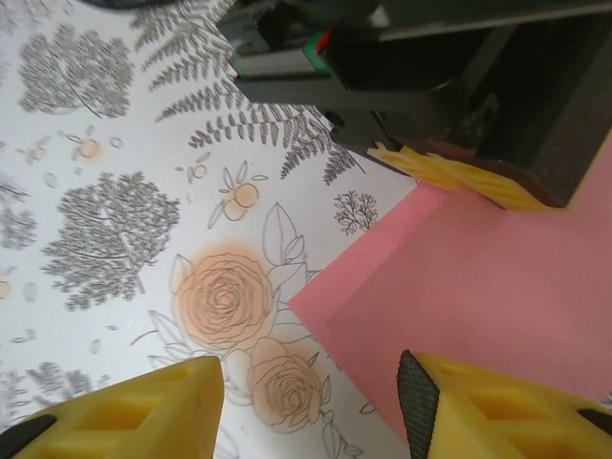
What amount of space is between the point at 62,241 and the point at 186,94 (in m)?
0.087

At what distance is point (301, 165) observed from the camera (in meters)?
0.159

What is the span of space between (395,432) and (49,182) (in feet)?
0.598

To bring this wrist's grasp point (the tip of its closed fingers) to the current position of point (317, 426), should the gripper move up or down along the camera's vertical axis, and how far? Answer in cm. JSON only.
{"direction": "down", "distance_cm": 3.5}

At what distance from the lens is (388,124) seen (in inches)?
3.20

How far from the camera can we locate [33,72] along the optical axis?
190 mm

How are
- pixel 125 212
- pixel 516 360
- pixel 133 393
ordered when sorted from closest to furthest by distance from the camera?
pixel 133 393 → pixel 516 360 → pixel 125 212

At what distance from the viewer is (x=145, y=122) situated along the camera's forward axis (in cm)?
17.4

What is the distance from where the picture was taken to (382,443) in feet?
0.422

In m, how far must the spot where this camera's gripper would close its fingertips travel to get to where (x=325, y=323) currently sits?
0.048

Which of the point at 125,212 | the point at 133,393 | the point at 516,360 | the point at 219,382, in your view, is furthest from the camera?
the point at 125,212

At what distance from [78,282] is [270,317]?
3.34 inches

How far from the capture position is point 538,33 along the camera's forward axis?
0.072 meters

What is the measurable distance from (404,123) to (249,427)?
0.385 feet

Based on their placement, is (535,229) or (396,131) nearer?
(396,131)

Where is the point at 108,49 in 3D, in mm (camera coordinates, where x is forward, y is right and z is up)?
(188, -102, 92)

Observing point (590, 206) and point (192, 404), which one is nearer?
point (192, 404)

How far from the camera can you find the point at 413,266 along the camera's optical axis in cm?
14.3

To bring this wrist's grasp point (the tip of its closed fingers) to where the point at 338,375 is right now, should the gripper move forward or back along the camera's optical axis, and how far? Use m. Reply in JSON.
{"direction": "forward", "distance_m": 0.043}

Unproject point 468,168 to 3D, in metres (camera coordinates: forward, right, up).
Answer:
(0.088, 0.038, 0.014)

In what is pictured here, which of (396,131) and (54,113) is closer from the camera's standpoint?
(396,131)

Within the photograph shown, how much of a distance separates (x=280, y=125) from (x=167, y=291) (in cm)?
8.5

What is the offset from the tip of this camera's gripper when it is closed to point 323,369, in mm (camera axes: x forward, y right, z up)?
(44, 4, -16)

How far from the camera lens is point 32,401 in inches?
5.73

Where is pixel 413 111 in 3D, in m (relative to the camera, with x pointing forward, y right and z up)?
(0.066, 0.019, 0.021)

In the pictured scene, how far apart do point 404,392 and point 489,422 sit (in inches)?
1.30

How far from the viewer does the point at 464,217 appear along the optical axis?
14.5 cm
